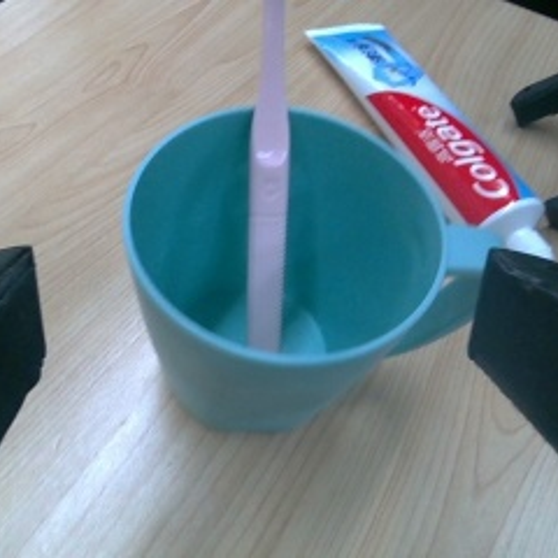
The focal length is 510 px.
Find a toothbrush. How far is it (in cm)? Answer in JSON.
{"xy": [270, 126], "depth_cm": 15.3}
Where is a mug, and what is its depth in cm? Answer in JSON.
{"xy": [384, 263], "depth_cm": 17.0}
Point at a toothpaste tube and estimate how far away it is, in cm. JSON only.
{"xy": [487, 198], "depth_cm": 23.7}
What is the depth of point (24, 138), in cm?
28.2
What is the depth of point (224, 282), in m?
0.221
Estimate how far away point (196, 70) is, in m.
0.323
